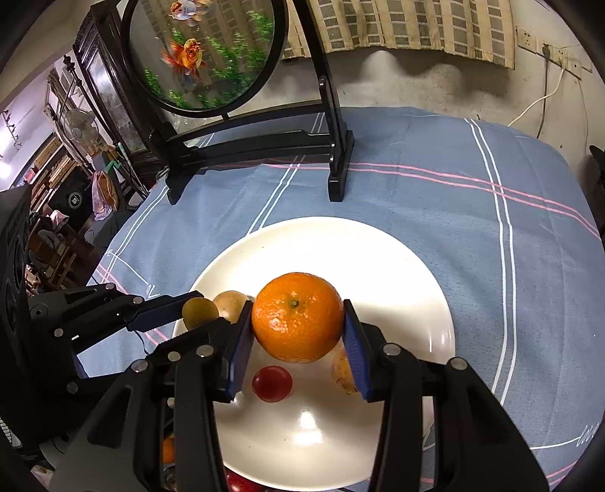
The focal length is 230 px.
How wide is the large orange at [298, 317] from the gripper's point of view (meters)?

Something like 0.043 meters.

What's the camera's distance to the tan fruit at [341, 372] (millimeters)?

About 151 millimeters.

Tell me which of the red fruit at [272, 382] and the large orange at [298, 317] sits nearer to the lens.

It's the large orange.

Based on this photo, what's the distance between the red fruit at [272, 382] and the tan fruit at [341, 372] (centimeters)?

Around 5.4 centimeters, point to point.

